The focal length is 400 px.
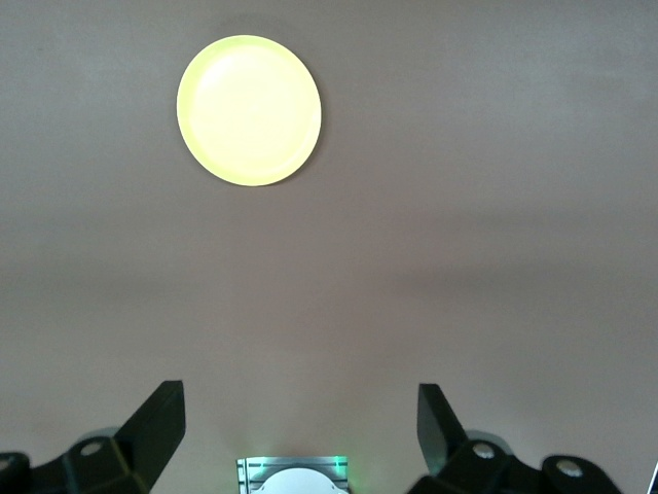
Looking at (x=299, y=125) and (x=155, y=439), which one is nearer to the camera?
(x=155, y=439)

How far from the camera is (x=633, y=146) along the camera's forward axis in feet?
1.817

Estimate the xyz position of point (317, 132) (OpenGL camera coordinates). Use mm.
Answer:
(-19, 153, -525)

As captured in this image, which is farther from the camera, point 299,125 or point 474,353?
point 474,353

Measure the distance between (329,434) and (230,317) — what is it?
27.1 centimetres

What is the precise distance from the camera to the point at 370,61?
1.682 feet

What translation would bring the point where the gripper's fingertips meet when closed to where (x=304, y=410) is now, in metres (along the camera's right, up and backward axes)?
(-0.034, -0.210, -0.500)

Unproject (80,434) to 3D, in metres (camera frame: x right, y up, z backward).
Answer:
(-0.424, -0.314, -0.665)

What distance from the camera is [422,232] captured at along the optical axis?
1.908 feet

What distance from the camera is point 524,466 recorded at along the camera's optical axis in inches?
4.17

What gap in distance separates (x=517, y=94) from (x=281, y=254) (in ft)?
1.289

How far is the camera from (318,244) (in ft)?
1.910

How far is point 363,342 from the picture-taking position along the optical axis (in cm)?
63.1

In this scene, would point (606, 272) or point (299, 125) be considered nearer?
point (299, 125)

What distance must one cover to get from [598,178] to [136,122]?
64.8cm

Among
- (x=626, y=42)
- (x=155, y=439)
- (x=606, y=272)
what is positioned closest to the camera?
(x=155, y=439)

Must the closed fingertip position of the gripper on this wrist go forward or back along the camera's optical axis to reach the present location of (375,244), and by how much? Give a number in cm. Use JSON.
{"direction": "forward", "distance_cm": 42.1}

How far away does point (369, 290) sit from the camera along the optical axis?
1.988 feet

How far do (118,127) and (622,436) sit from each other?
95.7 centimetres

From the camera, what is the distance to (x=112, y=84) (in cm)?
51.1

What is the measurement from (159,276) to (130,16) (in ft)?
1.127

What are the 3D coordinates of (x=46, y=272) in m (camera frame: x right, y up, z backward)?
(-0.420, -0.035, -0.581)

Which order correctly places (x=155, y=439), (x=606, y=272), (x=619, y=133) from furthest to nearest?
(x=606, y=272) > (x=619, y=133) > (x=155, y=439)

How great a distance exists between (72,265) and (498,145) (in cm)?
63.4

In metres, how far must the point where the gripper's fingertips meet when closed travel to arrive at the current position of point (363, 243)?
0.429

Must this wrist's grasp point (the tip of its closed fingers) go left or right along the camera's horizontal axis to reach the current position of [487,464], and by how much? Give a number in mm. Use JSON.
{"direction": "right", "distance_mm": 50}

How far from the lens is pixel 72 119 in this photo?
0.522 metres
